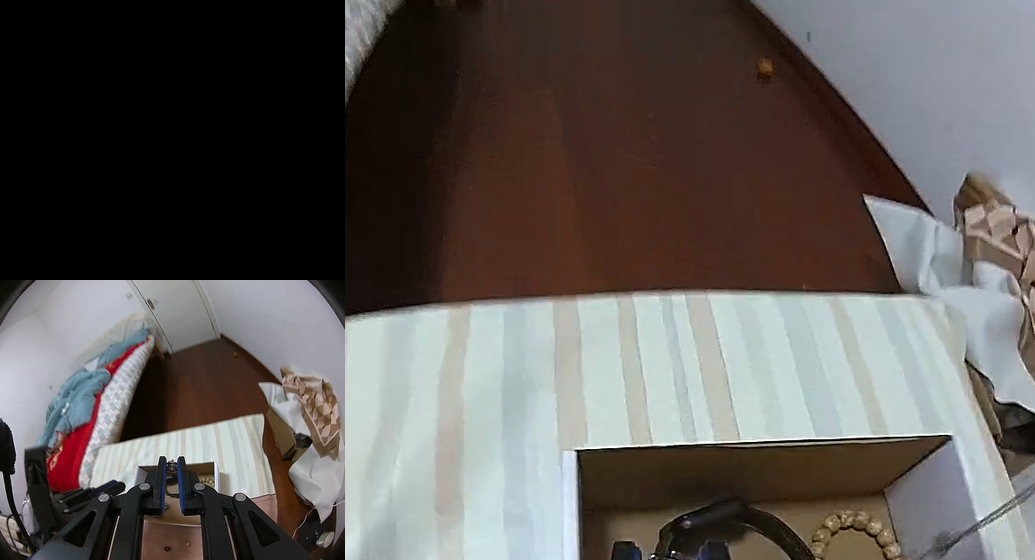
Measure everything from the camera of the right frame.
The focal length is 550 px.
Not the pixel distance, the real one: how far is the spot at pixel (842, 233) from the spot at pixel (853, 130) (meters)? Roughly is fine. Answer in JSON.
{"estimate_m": 0.40}
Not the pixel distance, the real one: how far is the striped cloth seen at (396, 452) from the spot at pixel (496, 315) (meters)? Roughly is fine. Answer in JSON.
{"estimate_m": 0.10}
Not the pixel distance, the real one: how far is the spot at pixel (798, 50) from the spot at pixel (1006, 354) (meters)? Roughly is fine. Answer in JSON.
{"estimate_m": 1.24}
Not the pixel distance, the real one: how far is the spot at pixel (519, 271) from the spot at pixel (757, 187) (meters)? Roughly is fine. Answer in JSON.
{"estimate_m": 0.55}
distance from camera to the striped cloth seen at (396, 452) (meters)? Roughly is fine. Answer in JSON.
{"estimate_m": 0.24}
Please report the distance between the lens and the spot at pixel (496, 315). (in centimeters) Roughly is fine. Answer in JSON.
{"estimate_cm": 31}
